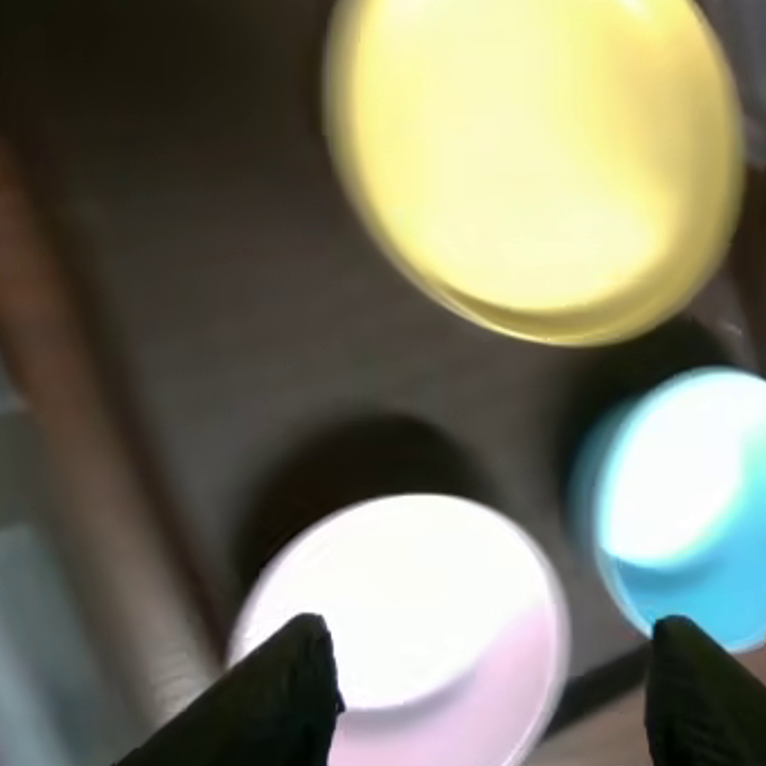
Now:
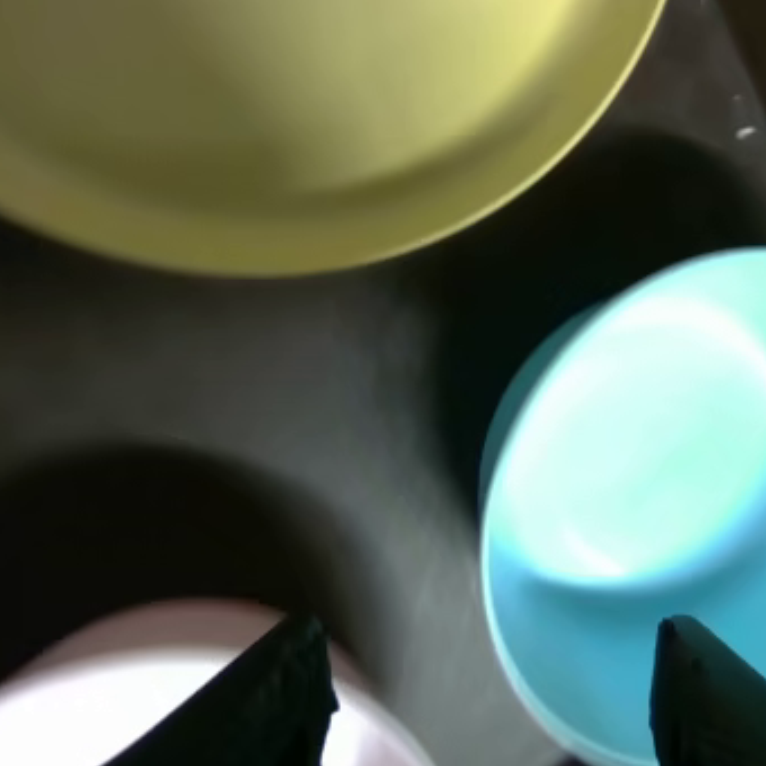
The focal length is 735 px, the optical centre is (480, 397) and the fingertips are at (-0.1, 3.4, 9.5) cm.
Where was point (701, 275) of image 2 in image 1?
[715, 383]
